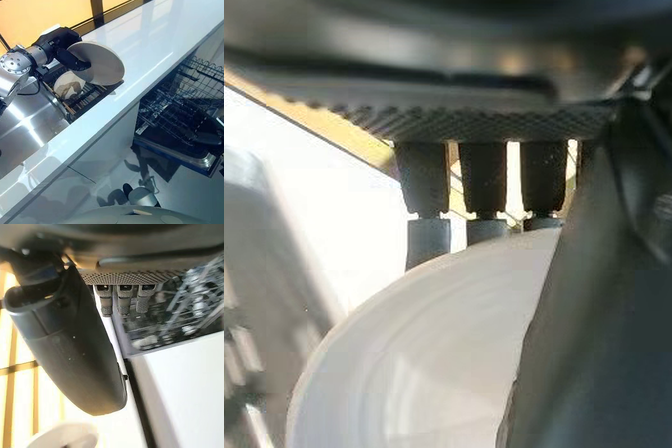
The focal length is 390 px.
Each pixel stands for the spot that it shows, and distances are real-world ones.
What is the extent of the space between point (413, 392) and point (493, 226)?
6.9 centimetres

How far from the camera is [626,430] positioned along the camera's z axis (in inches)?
2.35

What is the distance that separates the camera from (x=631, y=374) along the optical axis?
55mm

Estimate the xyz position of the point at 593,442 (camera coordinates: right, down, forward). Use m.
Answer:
(0.026, 0.039, 0.063)

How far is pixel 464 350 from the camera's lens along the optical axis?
0.13 m

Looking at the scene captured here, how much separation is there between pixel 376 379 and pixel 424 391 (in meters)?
0.02

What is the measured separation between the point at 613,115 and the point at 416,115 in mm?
34

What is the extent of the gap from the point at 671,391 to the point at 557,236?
45 millimetres

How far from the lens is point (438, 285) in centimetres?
10.6

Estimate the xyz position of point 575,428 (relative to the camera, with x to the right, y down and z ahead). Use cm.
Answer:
(2.2, 3.7, 6.4)

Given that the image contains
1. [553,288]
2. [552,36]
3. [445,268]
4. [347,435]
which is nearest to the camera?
[552,36]

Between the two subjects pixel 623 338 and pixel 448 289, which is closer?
pixel 623 338

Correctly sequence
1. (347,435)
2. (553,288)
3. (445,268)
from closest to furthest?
(553,288) < (445,268) < (347,435)

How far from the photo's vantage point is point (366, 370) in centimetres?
13.2

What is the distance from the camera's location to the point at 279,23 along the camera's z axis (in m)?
0.05

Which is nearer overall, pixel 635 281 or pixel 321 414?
pixel 635 281

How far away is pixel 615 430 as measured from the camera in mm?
61

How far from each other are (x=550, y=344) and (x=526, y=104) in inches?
1.56

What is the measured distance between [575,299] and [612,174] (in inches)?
0.81

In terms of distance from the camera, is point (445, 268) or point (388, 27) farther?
point (445, 268)

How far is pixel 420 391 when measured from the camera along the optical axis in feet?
0.46

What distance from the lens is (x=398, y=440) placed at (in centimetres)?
14.9

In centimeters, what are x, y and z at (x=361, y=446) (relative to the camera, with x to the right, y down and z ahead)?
(-3.2, 8.2, 14.5)
